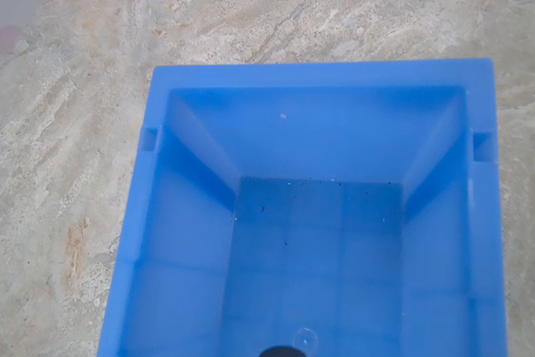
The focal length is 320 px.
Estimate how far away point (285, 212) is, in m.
0.241
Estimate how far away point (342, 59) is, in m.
0.271
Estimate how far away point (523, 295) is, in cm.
20.1
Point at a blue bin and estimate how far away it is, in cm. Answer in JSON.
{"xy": [312, 222], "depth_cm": 23.6}
